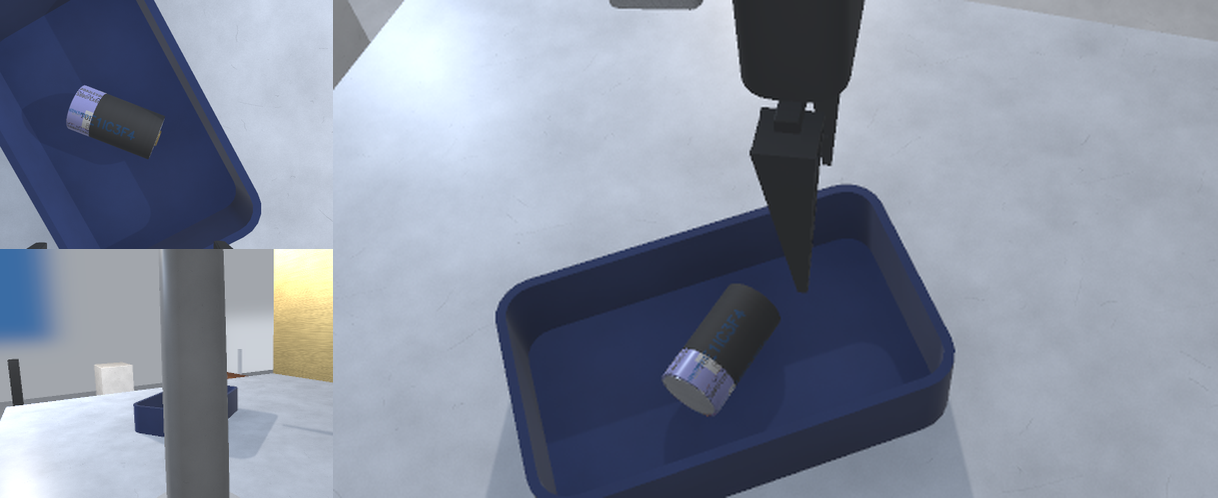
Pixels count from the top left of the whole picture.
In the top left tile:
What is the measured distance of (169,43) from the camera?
173mm

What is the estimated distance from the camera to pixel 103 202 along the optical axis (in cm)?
21.9

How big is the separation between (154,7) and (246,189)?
0.12 meters

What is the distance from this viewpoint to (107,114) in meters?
0.18

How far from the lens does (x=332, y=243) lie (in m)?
0.22

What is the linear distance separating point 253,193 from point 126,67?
127 millimetres

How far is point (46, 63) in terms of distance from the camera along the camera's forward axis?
215 millimetres

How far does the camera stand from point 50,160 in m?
0.22

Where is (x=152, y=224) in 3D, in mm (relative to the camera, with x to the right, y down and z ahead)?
(-11, 79, 220)

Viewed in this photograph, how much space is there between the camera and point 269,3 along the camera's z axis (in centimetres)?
21.8

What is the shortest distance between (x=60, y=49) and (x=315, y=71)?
19.4 centimetres

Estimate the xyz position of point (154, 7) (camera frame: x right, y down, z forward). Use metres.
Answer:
(-0.008, -0.071, 0.172)

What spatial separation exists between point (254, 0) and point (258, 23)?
17 mm

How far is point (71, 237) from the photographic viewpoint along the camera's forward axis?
187 mm
